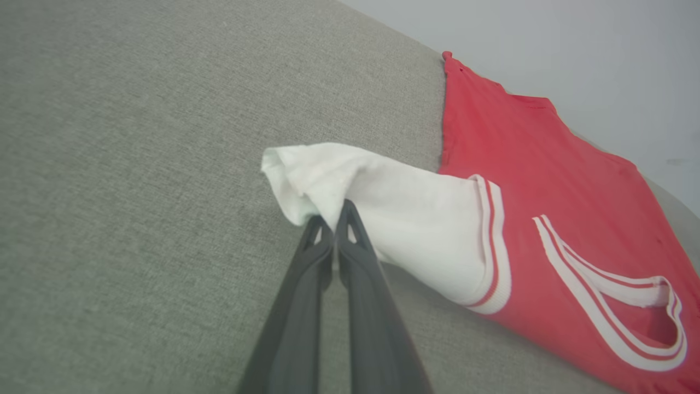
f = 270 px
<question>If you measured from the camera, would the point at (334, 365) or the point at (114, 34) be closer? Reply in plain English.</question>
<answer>Pretty sure it's the point at (334, 365).</answer>
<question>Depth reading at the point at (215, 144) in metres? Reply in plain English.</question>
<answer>Roughly 0.157 metres from the viewpoint.</answer>
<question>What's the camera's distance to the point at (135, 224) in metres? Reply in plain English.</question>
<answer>0.125 metres, roughly.</answer>
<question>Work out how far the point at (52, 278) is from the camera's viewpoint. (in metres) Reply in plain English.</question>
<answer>It's roughly 0.105 metres from the lens.</answer>
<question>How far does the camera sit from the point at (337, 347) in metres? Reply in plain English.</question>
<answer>That's 0.128 metres.</answer>
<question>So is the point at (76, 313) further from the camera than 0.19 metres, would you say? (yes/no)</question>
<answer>no</answer>
